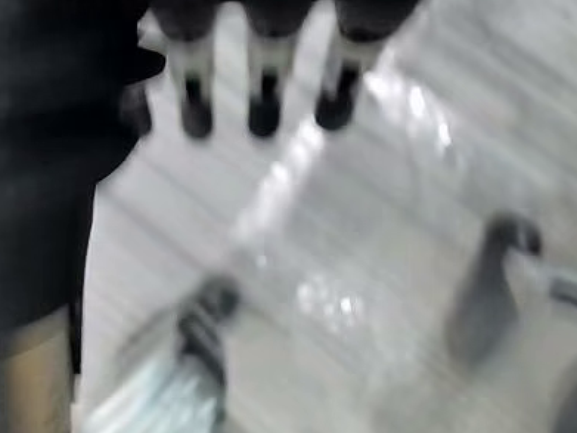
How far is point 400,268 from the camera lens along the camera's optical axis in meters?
0.62

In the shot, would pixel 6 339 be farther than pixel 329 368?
No

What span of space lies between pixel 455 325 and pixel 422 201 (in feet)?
0.54

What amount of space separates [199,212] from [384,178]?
0.25 m

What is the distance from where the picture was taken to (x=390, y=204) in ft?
2.05

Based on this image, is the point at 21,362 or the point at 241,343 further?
the point at 241,343

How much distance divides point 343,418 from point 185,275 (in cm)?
27.7

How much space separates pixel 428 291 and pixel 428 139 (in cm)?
19.9

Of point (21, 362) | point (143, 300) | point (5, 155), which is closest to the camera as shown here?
point (5, 155)

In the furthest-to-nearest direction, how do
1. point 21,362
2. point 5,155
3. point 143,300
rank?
point 143,300 > point 21,362 > point 5,155

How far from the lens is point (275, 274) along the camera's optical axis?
1.984 ft

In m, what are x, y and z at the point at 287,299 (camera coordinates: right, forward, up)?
(-0.004, 0.607, -0.109)

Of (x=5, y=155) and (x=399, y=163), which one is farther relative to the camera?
(x=399, y=163)

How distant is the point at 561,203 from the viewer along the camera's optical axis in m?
0.65

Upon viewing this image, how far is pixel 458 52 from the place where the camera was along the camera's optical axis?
2.091ft

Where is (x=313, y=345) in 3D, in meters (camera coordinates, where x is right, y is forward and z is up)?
(0.030, 0.611, -0.169)

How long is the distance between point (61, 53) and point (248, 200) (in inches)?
19.82

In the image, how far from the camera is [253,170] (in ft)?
1.97

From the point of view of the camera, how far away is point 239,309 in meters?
0.60

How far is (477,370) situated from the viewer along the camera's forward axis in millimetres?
636

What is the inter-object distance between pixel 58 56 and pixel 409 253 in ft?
1.88

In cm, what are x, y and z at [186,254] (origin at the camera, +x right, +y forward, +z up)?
(-13.7, 59.0, -5.2)

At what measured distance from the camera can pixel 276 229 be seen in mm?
605
